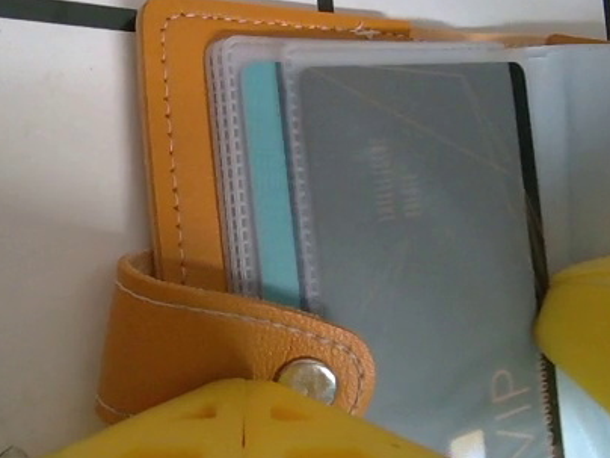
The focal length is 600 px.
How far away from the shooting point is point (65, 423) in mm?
86

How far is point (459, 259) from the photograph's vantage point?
0.118m

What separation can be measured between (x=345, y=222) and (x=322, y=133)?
0.016m

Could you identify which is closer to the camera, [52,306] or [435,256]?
[52,306]

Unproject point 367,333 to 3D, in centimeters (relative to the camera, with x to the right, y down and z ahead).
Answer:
(1.0, 1.8, 10.6)

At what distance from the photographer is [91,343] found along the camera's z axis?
0.089m

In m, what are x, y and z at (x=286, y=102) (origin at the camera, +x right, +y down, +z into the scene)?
(-0.003, -0.021, 0.099)

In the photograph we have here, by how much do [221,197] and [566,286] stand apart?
73 millimetres

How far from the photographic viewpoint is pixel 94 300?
0.090 metres

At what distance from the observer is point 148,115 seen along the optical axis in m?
0.091

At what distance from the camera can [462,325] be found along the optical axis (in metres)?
0.118

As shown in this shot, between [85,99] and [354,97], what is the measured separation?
0.151ft

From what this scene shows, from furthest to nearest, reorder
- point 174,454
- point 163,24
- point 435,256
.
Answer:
point 435,256 → point 163,24 → point 174,454

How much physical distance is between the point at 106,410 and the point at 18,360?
0.048ft

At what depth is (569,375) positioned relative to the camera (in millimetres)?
124

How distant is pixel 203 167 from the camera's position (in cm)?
9.5

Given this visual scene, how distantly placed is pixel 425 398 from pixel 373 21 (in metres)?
0.072

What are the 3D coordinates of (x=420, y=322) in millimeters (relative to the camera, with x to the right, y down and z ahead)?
(21, 17, 112)

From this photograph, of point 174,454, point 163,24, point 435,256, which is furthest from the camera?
point 435,256

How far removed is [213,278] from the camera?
0.310 ft

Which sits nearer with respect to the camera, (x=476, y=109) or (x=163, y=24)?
(x=163, y=24)

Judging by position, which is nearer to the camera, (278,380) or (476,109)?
(278,380)

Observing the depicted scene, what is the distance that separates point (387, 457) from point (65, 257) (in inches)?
2.07
